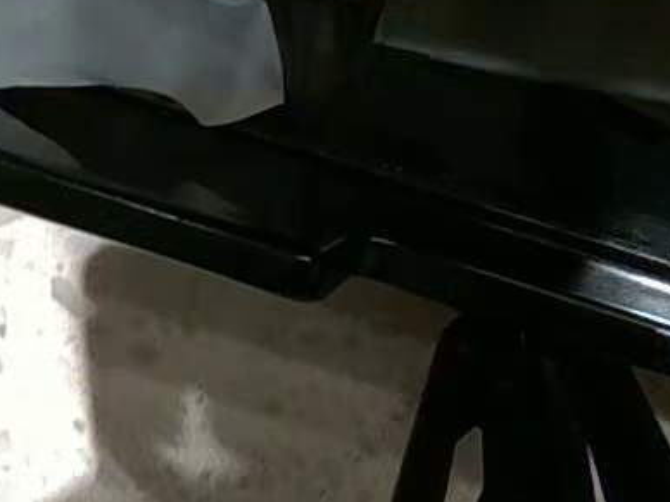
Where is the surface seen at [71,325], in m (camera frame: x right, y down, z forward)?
(-0.036, 0.011, 0.160)

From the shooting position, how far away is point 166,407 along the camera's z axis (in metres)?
0.159

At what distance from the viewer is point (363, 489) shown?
15.6 centimetres

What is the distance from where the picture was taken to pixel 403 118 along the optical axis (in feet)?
0.430

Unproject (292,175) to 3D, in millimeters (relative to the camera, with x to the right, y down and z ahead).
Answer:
(-4, -8, 126)

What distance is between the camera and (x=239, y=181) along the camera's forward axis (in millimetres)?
122

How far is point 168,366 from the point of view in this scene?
0.158 metres

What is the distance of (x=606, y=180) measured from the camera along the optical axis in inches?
5.15

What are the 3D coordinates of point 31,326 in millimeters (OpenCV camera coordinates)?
(-42, 11, 161)

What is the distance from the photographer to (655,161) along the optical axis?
129mm

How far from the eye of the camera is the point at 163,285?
6.15 inches

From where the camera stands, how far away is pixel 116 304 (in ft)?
0.519
